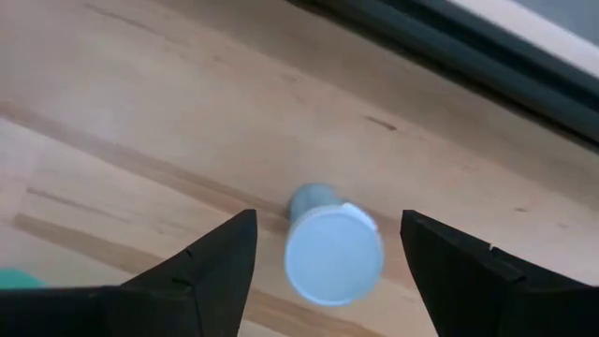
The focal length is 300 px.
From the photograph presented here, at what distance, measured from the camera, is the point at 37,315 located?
35mm

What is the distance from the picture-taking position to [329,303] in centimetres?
7.9

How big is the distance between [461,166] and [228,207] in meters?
0.110

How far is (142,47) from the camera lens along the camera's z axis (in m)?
0.130

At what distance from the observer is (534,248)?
0.145m

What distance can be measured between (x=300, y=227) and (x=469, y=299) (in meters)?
0.042

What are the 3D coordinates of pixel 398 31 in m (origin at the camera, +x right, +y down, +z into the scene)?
(0.038, -0.055, 0.121)

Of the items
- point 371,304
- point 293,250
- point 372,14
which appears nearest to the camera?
point 293,250

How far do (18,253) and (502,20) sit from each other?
23.5 centimetres

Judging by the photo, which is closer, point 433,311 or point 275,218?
point 433,311

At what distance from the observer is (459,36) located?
0.119 meters

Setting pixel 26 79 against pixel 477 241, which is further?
pixel 26 79

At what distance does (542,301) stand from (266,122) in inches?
4.37

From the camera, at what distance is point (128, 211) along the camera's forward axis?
0.135 m

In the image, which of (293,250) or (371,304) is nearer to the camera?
(293,250)

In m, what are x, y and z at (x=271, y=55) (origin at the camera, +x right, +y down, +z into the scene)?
(-0.014, -0.050, 0.133)

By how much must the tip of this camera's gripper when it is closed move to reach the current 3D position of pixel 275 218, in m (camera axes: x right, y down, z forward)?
(-0.024, 0.004, 0.029)

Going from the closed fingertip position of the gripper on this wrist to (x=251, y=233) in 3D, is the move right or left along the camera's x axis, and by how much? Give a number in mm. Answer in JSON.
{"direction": "left", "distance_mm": 27}

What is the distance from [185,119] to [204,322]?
0.309 feet

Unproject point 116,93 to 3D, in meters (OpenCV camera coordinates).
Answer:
(-0.082, -0.033, 0.131)

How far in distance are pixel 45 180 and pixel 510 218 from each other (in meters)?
0.215

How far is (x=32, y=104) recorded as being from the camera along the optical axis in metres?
0.130

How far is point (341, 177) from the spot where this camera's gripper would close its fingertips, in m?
0.033

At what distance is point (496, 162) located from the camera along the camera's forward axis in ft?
0.464

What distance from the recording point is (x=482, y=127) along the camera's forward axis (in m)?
0.140

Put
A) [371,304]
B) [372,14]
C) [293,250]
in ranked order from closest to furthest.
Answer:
1. [293,250]
2. [372,14]
3. [371,304]

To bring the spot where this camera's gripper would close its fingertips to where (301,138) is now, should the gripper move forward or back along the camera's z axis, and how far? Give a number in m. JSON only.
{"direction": "forward", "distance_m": 0.027}
